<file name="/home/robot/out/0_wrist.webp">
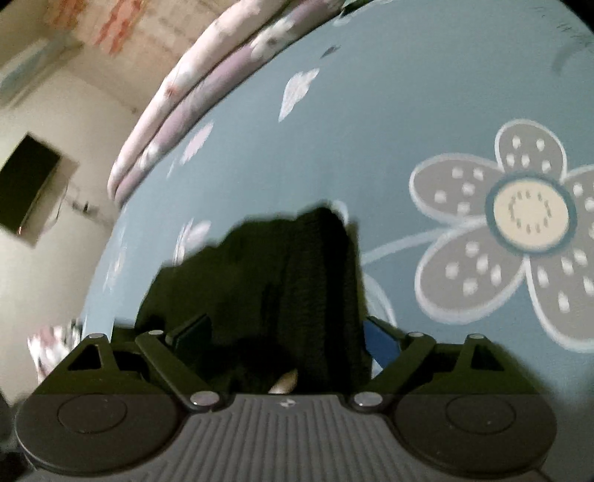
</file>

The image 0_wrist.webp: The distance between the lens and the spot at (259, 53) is 25 inches.
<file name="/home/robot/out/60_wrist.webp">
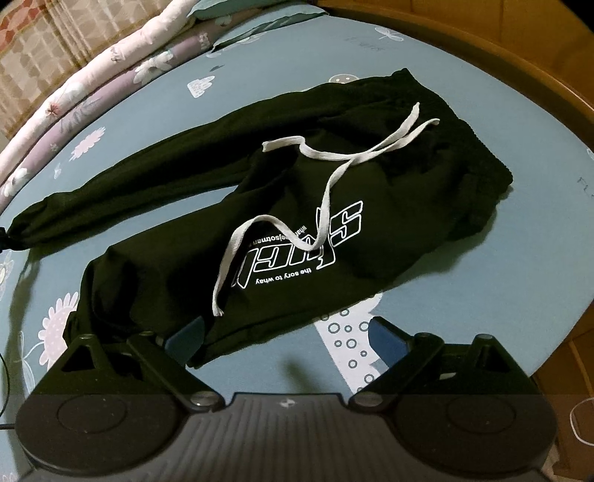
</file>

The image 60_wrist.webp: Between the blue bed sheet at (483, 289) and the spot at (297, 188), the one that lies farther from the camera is the spot at (297, 188).
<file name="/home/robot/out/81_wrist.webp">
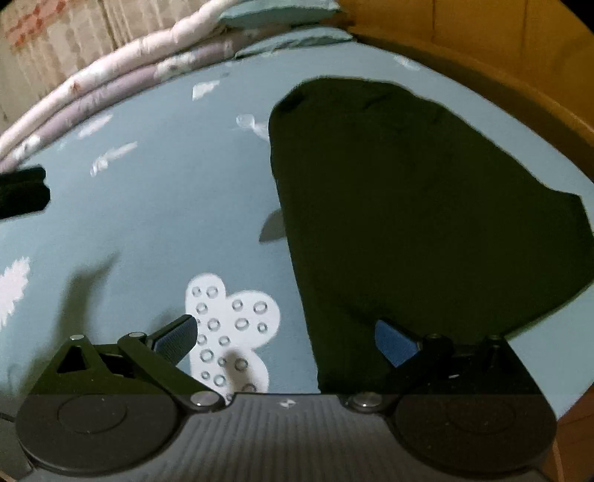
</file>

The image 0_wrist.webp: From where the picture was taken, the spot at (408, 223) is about 6 inches away.
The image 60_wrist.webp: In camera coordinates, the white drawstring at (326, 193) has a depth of 9 inches.
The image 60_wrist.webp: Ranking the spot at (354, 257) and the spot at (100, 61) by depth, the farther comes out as the spot at (100, 61).
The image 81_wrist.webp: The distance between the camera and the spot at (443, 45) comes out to 15 inches.
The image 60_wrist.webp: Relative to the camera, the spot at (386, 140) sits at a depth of 10 inches.
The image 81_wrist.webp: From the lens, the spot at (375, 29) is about 23 inches away.
